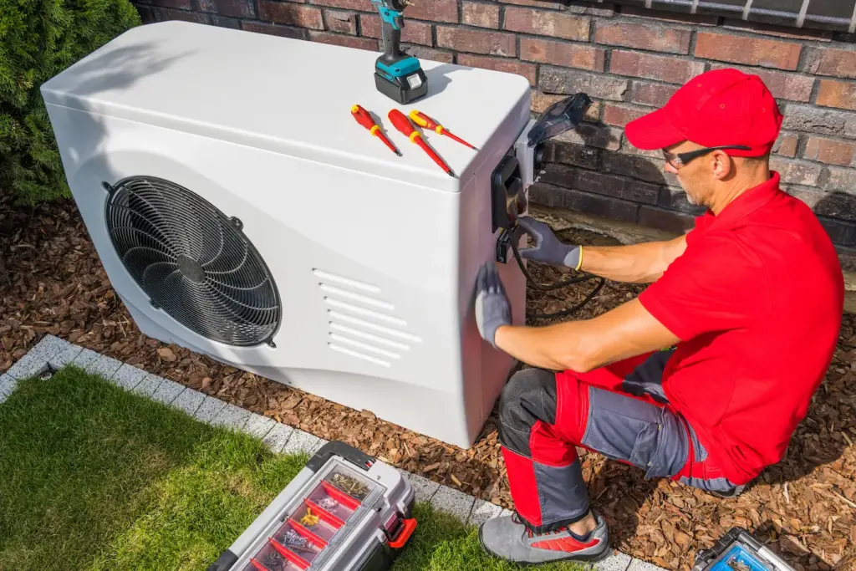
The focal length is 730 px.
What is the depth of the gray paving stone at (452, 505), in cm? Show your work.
Edge pixels: (432, 496), (471, 510)
Real size ≈ 13.4 cm
Apparent size = √((471 − 432)² + (510 − 496)²) = 41 px
Distance = focal length × real size ÷ apparent size = 730 × 13.4 ÷ 41 = 238.6 cm
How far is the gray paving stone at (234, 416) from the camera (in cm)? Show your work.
Edge pixels: (211, 422), (252, 413)
Real size ≈ 15.2 cm
Apparent size = √((252 − 211)² + (422 − 413)²) = 42 px
Distance = focal length × real size ÷ apparent size = 730 × 15.2 ÷ 42 = 264.2 cm
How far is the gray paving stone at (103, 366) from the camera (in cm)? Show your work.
Edge pixels: (81, 355), (118, 368)
Real size ≈ 15.5 cm
Apparent size = √((118 − 81)² + (368 − 355)²) = 39 px
Distance = focal length × real size ÷ apparent size = 730 × 15.5 ÷ 39 = 290.1 cm
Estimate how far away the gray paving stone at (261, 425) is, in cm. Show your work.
Edge pixels: (246, 420), (271, 431)
Real size ≈ 9.9 cm
Apparent size = √((271 − 246)² + (431 − 420)²) = 27 px
Distance = focal length × real size ÷ apparent size = 730 × 9.9 ÷ 27 = 267.7 cm
